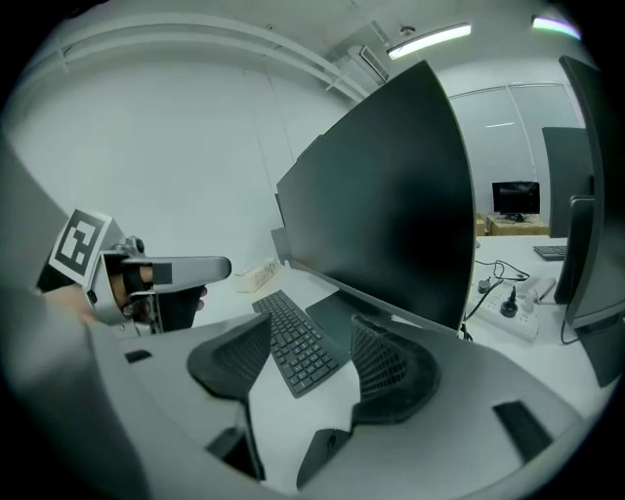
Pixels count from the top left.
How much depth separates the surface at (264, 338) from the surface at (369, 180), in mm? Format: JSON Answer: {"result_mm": 107}
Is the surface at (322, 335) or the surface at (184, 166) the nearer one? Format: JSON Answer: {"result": "surface at (322, 335)"}
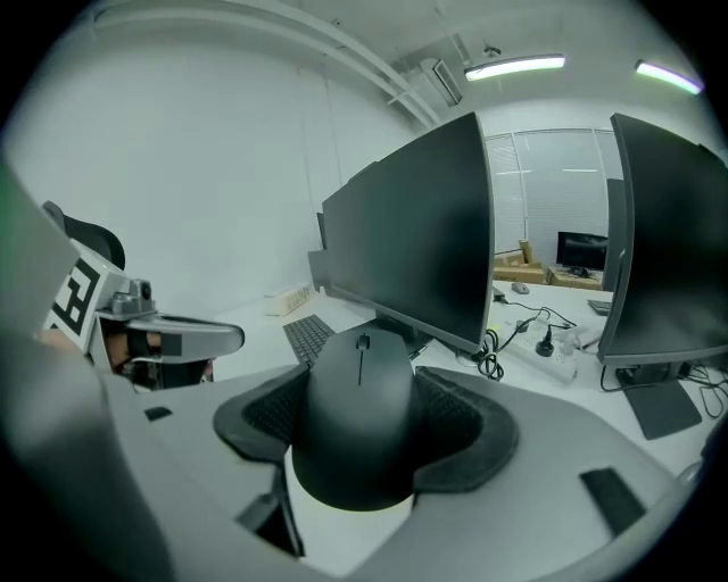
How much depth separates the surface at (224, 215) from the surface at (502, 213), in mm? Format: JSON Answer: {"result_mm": 1054}
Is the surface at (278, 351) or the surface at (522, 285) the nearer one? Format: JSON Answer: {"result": "surface at (278, 351)"}
